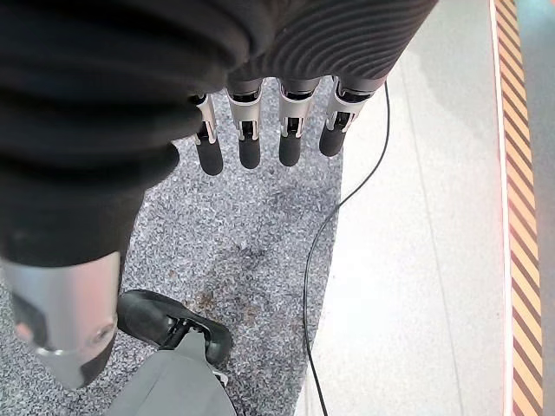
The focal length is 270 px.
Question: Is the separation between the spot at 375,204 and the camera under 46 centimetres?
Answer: no

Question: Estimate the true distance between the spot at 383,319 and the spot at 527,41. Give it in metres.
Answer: 1.041 metres

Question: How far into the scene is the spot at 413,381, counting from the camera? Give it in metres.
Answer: 0.535 metres

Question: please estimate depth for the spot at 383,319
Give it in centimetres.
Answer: 54.8 centimetres

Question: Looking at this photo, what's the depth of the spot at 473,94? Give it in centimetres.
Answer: 76.0 centimetres

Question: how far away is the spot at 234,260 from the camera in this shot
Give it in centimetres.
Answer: 50.9 centimetres

